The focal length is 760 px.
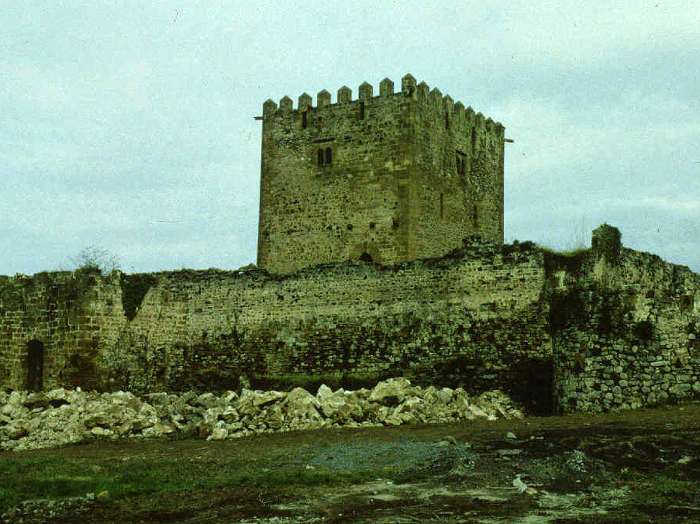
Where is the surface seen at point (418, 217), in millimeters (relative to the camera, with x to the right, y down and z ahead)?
(2184, -1408, 24032)

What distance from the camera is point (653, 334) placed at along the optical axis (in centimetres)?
1331

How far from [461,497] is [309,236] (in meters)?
18.5

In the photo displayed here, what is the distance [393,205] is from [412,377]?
28.3 ft

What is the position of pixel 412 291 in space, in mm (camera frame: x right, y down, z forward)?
(1390, 641, 16800)

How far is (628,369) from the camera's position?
13330mm

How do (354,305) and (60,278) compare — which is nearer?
(354,305)

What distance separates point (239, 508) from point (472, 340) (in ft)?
30.4

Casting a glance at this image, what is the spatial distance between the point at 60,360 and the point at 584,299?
13504 millimetres

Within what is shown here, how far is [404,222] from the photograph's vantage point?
23.7 m

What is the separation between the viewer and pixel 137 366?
20052 millimetres

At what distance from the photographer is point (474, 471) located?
856cm

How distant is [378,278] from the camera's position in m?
17.3

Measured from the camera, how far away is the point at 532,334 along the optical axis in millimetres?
15323

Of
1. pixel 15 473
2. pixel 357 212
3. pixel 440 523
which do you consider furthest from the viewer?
pixel 357 212

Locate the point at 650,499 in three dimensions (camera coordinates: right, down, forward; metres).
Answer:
(2.69, 2.13, 6.74)

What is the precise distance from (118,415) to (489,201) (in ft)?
55.6

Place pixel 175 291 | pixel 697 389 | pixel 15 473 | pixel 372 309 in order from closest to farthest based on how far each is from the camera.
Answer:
pixel 15 473 → pixel 697 389 → pixel 372 309 → pixel 175 291

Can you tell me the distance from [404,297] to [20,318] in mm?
10930

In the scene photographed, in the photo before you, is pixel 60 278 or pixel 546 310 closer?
pixel 546 310

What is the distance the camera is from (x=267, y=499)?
782cm

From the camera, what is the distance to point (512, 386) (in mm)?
15391

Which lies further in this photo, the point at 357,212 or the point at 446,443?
the point at 357,212
